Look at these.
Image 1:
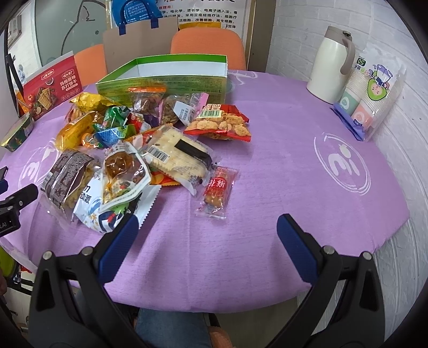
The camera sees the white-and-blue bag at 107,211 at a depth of 129mm.
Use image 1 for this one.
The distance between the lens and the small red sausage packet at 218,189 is 170mm.
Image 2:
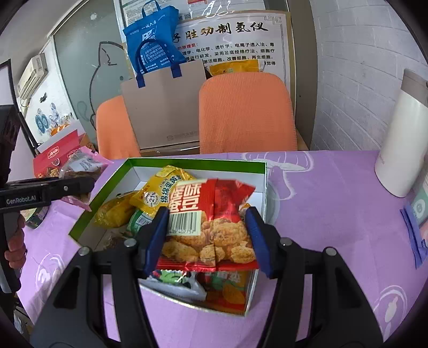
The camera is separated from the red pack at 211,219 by 102mm.
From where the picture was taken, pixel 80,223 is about 208mm away.
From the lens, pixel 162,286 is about 138mm away.
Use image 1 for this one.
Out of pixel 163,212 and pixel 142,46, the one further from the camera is pixel 142,46.
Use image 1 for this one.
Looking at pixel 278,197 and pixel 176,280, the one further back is pixel 278,197.
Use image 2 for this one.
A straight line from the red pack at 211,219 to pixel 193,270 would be 35mm long.
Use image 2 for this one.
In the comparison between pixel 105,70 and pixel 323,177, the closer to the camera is pixel 323,177.
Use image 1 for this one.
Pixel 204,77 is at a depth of 249mm.
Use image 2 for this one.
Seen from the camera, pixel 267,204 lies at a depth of 254mm.
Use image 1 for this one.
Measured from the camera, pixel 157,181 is 178mm away.
